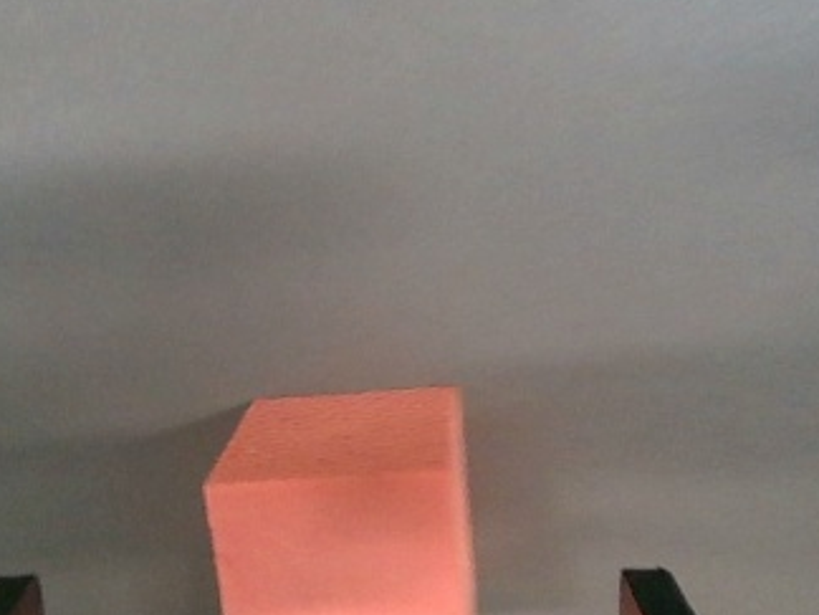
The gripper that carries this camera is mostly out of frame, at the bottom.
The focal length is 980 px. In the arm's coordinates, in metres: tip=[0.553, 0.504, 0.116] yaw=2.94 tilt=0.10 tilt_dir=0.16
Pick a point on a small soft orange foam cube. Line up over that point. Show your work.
Small soft orange foam cube: pixel (337, 504)
Spot straight below the gripper: (368, 466)
Offset right in the picture ≈ -0.006 m
Offset up in the picture ≈ -0.007 m
Picture right, in the arm's axes = (cos(yaw), sin(yaw)) = (cos(2.94), sin(2.94)) = (-0.980, 0.200)
Picture up, in the arm's axes = (-sin(yaw), cos(yaw)) = (-0.200, -0.980)
Move = offset right × picture right + offset up × picture up = -0.006 × (-0.980, 0.200) + (-0.007) × (-0.200, -0.980) = (0.007, 0.006) m
Goal = tip + move = (0.553, 0.504) + (0.007, 0.006) = (0.560, 0.510) m
Length of the move = √(0.007² + 0.006²) = 0.009 m
Lined up already (within 0.02 m)? 0.009 < 0.02, so yes
